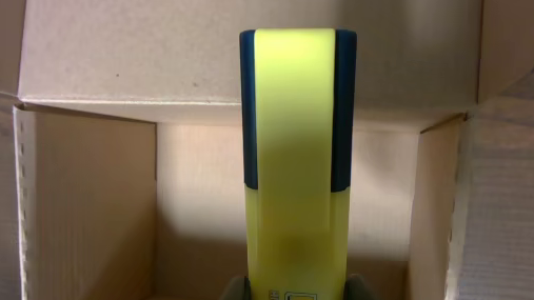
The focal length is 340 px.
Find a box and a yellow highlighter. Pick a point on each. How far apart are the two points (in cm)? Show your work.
Box: at (132, 219), depth ≈ 22.4 cm
Yellow highlighter: at (298, 61), depth ≈ 6.6 cm
Offset across the image ≈ 11.8 cm
Depth offset = 22.4 - 6.6 = 15.8 cm
Distance = sqrt(offset across the image^2 + depth offset^2) = sqrt(11.8^2 + 15.8^2) = 19.7 cm
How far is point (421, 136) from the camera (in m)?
0.20
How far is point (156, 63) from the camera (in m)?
0.14
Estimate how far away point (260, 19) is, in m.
0.13
